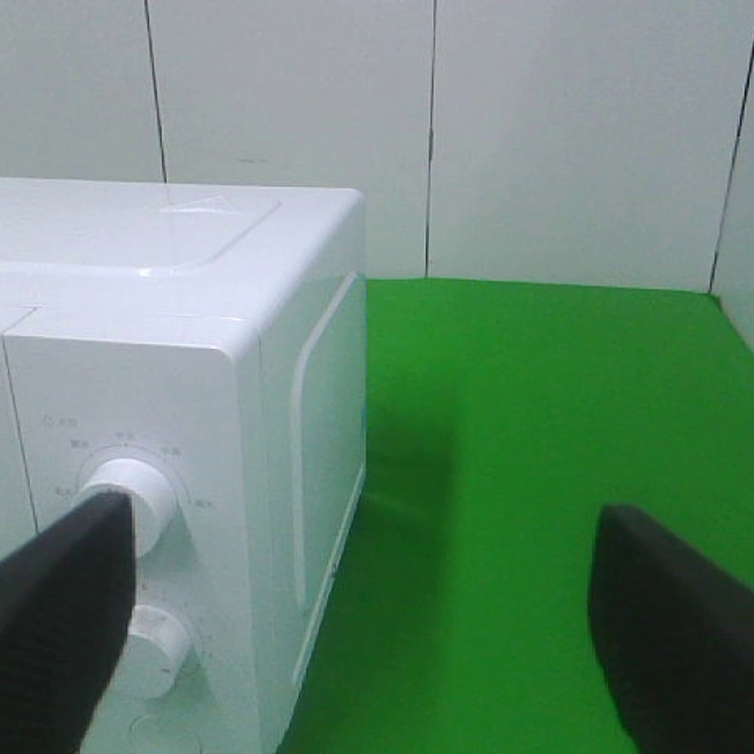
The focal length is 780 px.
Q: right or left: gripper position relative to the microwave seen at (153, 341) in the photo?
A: right
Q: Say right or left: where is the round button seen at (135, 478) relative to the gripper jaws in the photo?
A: left
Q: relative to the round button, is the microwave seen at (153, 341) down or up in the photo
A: up
